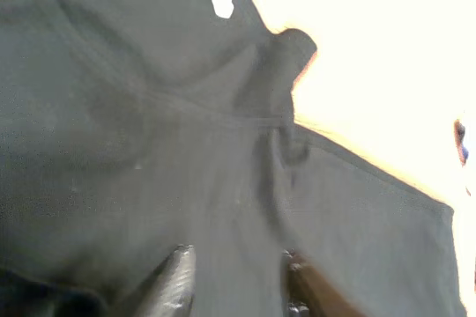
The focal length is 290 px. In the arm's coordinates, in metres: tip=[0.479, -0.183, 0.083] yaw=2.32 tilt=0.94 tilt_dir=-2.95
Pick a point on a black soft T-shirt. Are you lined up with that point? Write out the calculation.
Black soft T-shirt: at (135, 152)
Going straight down, the gripper lands at: (146, 253)
Offset right in the picture: about -0.013 m
Offset up in the picture: about 0.059 m
Picture right, in the arm's axes = (cos(yaw), sin(yaw)) = (cos(2.32), sin(2.32)) = (-0.681, 0.732)
Picture up, in the arm's axes = (-sin(yaw), cos(yaw)) = (-0.732, -0.681)
Move = offset right * picture right + offset up * picture up = -0.013 * (-0.681, 0.732) + 0.059 * (-0.732, -0.681) = (-0.034, -0.050) m
Target = tip + move = (0.479, -0.183) + (-0.034, -0.050) = (0.445, -0.233) m
Distance to move = sqrt((-0.034)^2 + (-0.050)^2) = 0.060 m
Lined up (within 0.02 m)? 0.060 >= 0.02, so no
